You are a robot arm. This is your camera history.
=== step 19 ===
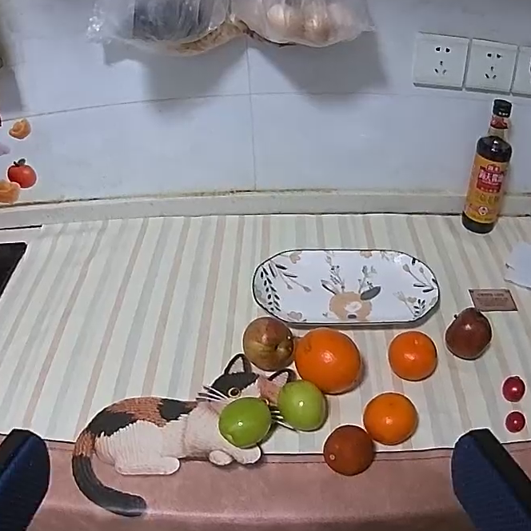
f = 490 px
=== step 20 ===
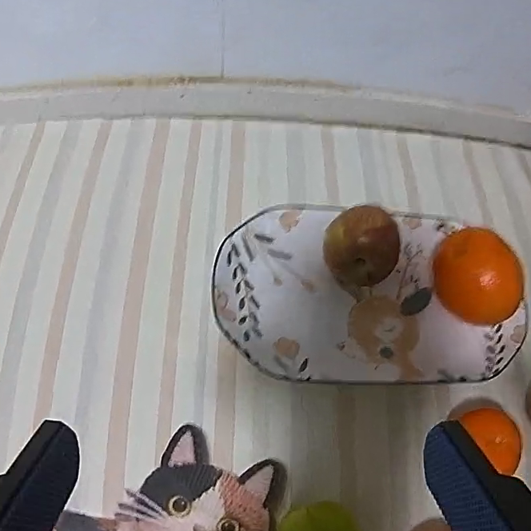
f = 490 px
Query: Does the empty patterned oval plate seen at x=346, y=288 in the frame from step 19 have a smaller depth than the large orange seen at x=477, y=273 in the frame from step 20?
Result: no
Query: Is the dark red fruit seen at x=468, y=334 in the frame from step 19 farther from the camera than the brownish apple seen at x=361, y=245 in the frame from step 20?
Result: yes
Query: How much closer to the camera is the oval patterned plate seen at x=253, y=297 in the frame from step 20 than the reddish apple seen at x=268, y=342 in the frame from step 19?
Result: 20.3 centimeters
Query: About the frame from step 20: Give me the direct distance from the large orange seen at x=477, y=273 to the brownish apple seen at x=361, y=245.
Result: 9.6 centimeters
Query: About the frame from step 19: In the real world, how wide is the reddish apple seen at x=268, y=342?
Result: 6.5 centimeters
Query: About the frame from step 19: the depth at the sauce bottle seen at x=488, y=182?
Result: 75.7 centimeters
